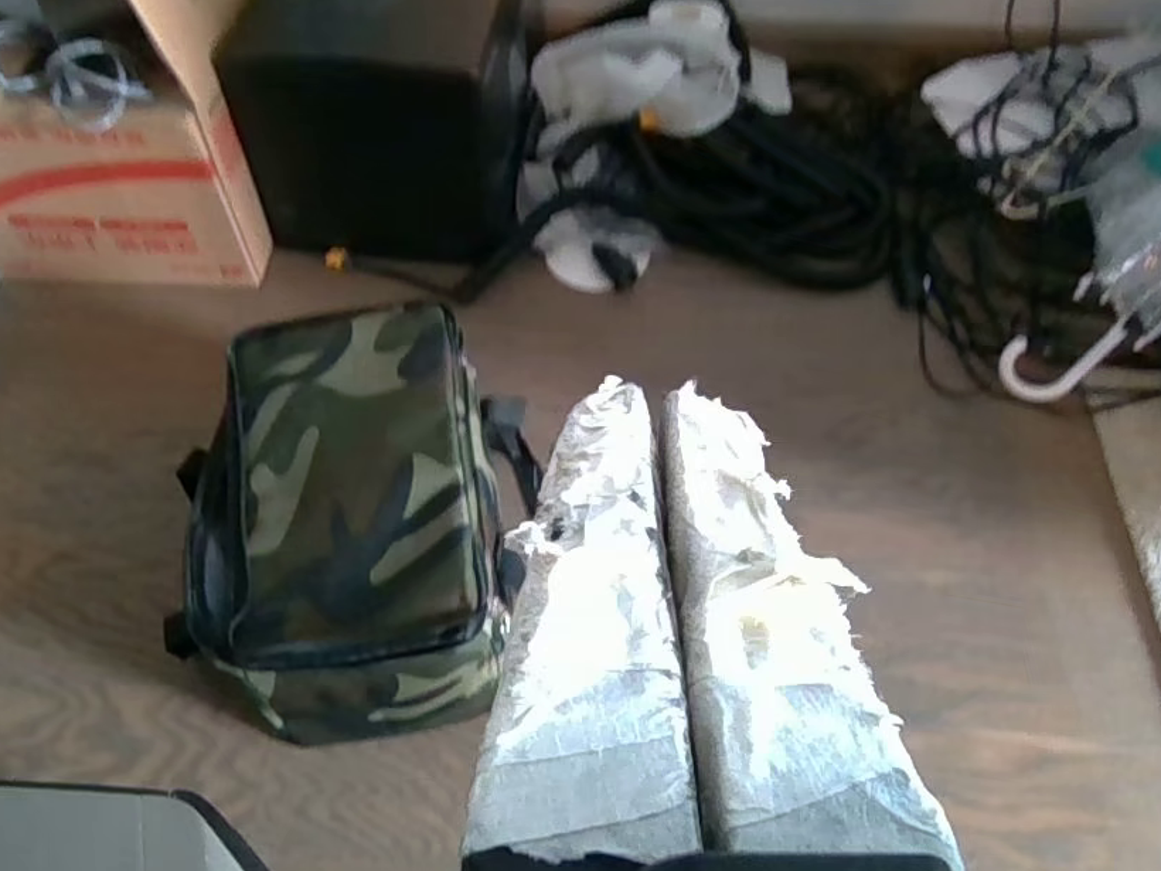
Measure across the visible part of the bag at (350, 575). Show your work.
Actual size ≈ 35.1 cm
Opposite edges: (336, 740), (375, 310)
Size in pixels = sqrt((375 - 336)^2 + (740 - 310)^2) = 432 px
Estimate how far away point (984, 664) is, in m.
0.781
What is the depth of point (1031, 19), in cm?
117.0
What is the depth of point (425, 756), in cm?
74.5
